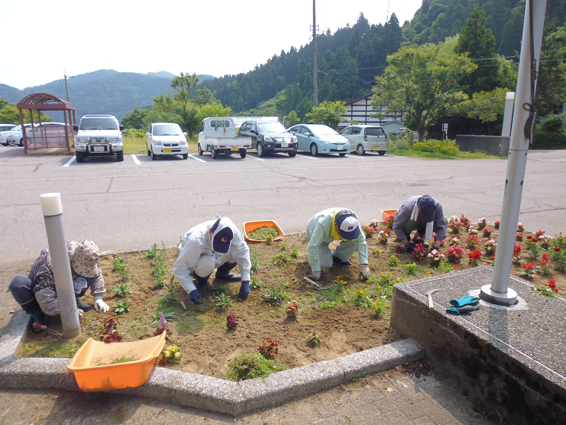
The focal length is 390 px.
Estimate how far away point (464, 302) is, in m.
2.939
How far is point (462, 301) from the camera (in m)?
2.939
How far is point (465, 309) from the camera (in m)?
2.650
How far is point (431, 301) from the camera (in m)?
2.826
